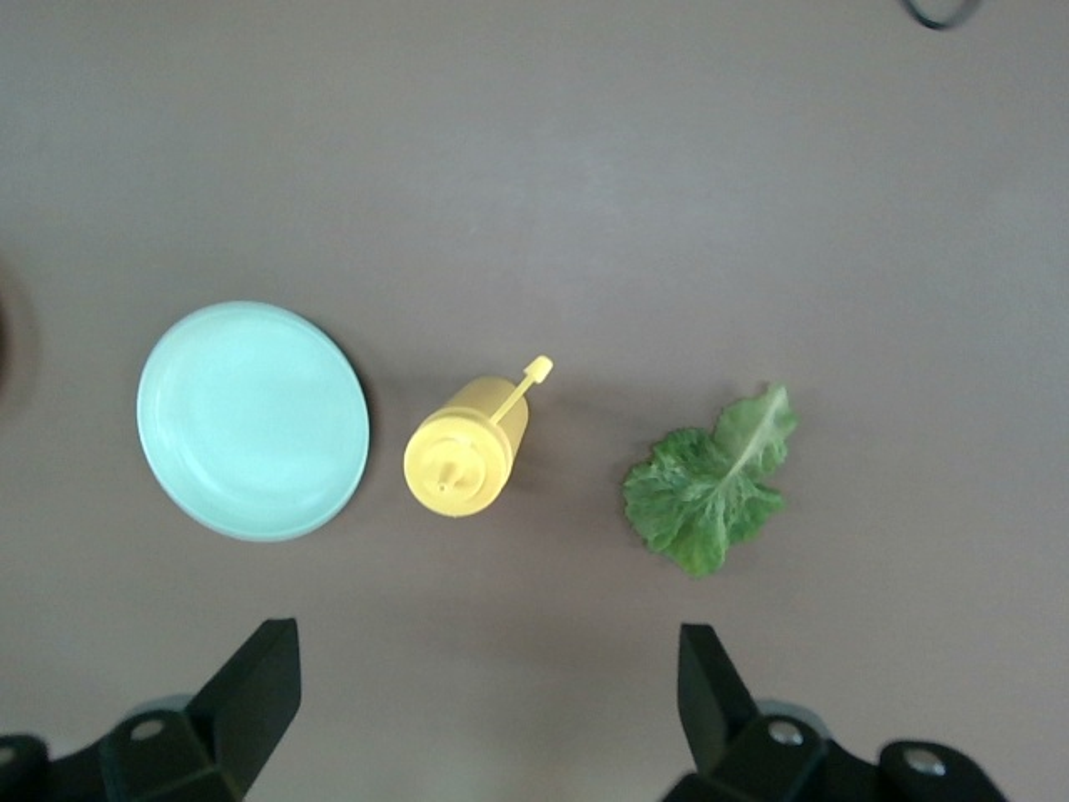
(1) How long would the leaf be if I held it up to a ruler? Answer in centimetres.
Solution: Approx. 15.9 centimeters.
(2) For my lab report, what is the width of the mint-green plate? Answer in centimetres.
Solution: Approx. 19.5 centimeters.
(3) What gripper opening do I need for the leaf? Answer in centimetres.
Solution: Approx. 10.2 centimeters.
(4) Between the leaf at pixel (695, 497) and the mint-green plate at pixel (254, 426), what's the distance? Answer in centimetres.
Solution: Approx. 37.6 centimeters.
